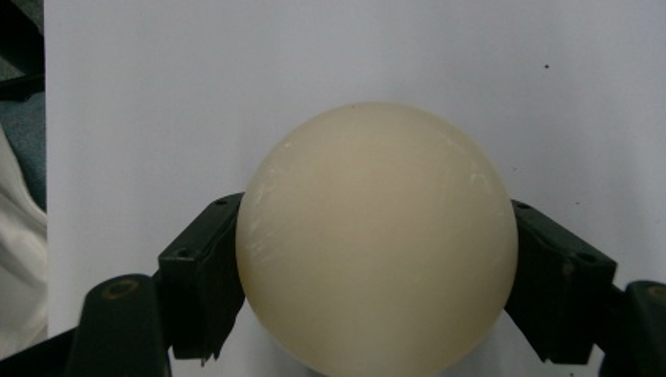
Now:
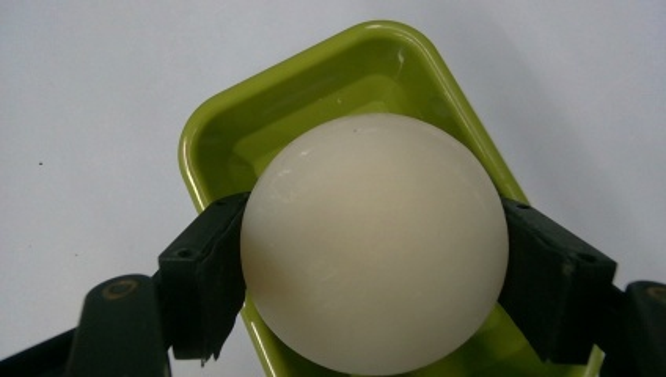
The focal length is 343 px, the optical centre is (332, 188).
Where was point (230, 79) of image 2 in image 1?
out of view
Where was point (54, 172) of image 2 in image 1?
[559, 84]
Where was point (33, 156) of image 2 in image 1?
[533, 53]
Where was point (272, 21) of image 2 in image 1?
out of view
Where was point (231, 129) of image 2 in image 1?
out of view
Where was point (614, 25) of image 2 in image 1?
out of view
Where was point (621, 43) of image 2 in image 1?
out of view
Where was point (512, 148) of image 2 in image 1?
out of view
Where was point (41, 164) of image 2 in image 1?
[541, 67]
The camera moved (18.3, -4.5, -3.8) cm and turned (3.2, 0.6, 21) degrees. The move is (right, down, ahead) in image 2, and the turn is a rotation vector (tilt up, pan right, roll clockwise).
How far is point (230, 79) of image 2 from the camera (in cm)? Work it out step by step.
In image 1: out of view, so can't triangulate
Depth ≈ 15.2 cm
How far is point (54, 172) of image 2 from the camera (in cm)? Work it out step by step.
In image 1: (559, 84)
Lens distortion: small
Corrected for the turn = (559, 84) rotated by (-3.2, -0.6, -21) degrees = (502, 33)
Parallax in x = 502 - 54 = 448 px
Pixels from centre = 502 - 332 = 170 px
Depth = (focal length * move right - pixels from centre * move ahead) / parallax = (343 * 18.3 - 170 * (-3.8)) / 448 = (6276.9 - (-646)) / 448 = 6922.9 / 448 = 15.5 cm
